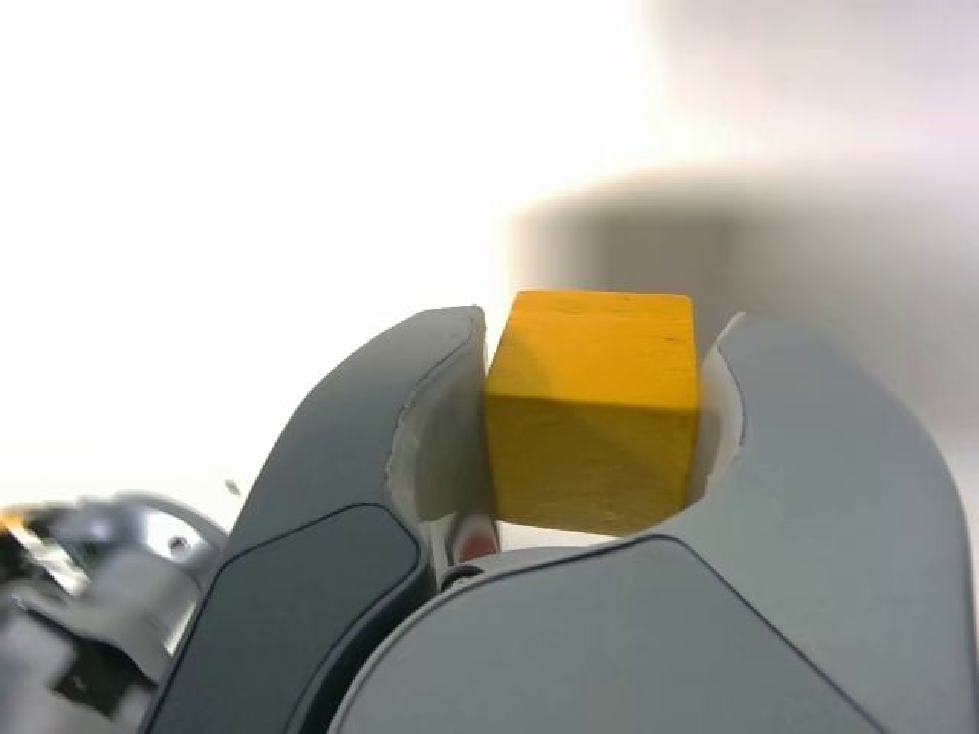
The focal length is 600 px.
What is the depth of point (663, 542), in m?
0.061
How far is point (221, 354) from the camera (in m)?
0.284
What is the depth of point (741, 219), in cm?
19.0
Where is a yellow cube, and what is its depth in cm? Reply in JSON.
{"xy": [592, 373], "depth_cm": 10.6}
